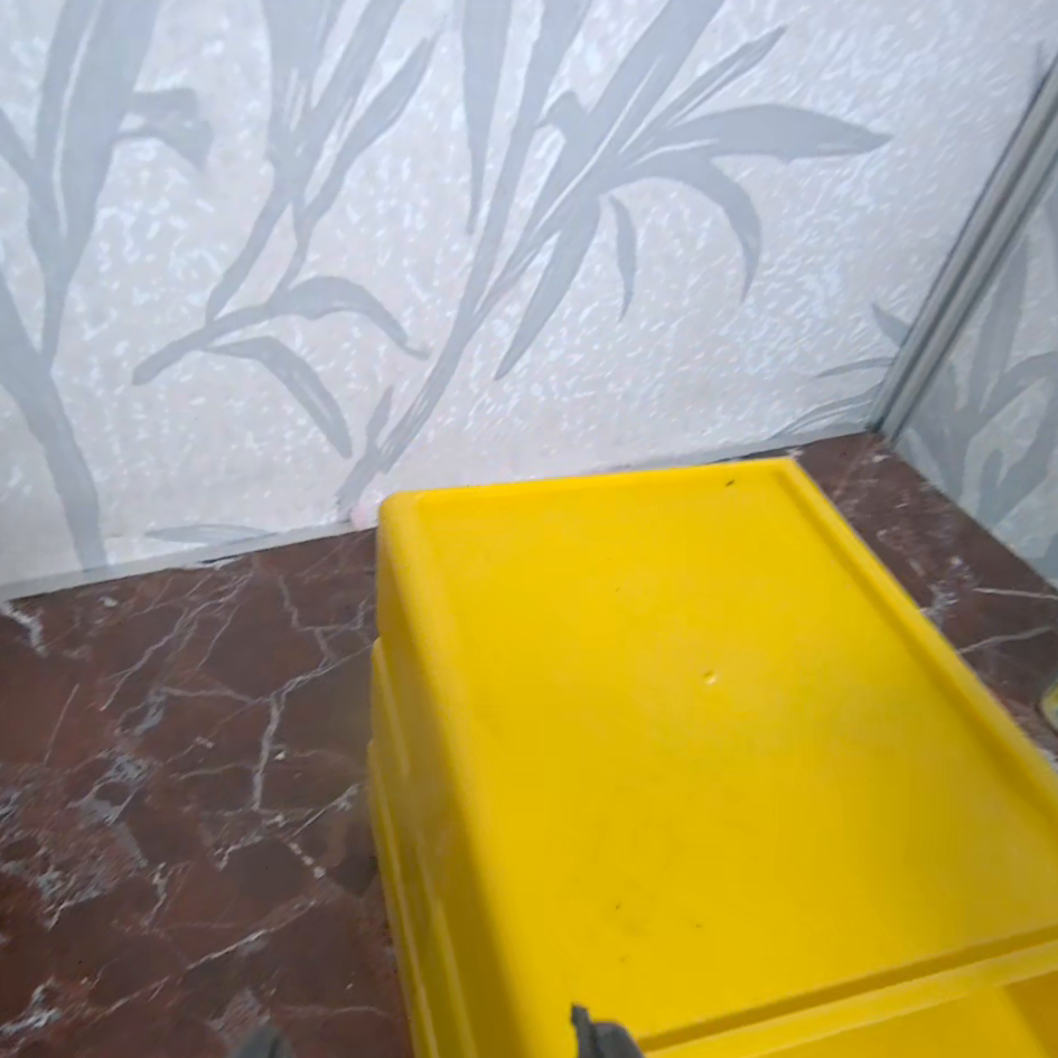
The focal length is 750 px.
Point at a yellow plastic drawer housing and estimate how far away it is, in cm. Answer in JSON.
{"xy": [723, 824], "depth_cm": 21.5}
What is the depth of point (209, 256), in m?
0.478
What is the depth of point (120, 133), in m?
0.418
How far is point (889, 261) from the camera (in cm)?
69.9
